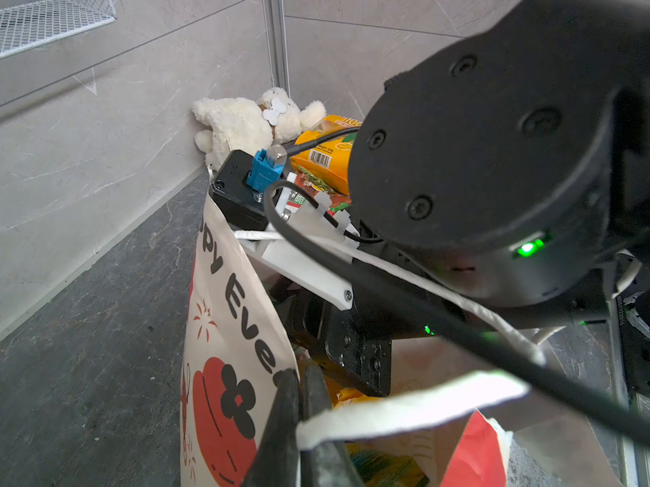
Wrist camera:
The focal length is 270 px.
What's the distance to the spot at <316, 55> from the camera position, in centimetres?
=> 66.5
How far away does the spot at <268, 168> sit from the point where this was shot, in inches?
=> 5.6
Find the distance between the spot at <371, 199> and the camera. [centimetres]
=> 7.8
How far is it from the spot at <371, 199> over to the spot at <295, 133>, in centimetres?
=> 57.1
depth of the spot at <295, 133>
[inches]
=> 23.6
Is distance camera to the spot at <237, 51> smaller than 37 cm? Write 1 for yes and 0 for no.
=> 0
